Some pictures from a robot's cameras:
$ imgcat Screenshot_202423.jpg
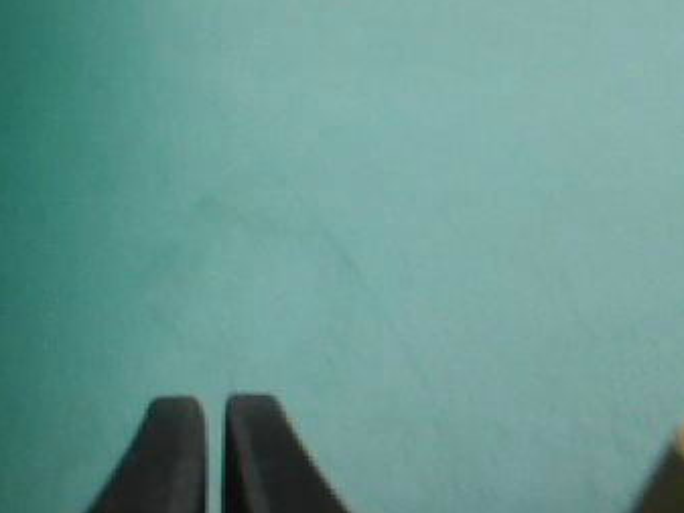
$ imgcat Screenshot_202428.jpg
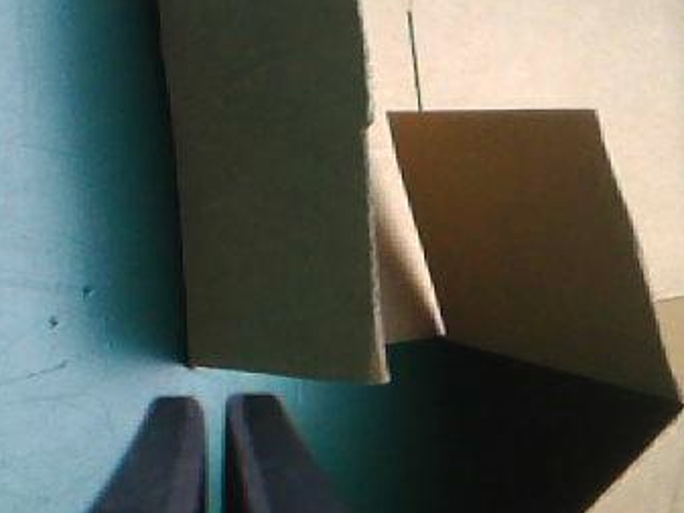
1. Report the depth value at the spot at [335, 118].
Roughly 22.5 cm from the viewpoint.
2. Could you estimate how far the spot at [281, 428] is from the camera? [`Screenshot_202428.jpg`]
10.8 cm or so.
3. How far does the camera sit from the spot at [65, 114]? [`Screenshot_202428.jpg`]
Roughly 29.2 cm from the viewpoint.
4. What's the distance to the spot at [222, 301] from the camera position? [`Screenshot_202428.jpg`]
Its depth is about 28.6 cm.
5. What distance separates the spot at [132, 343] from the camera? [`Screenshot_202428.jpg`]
The depth is 30.2 cm.
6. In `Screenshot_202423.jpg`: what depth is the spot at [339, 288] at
Somewhere near 44.3 cm.
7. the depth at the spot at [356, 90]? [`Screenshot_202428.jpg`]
It's 21.8 cm away.
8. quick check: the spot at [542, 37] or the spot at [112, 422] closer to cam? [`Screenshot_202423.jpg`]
The spot at [112, 422], by the look of it.
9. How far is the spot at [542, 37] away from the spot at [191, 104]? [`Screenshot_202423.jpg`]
Somewhere around 19.0 cm.
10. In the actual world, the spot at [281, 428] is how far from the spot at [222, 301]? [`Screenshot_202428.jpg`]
18.0 cm
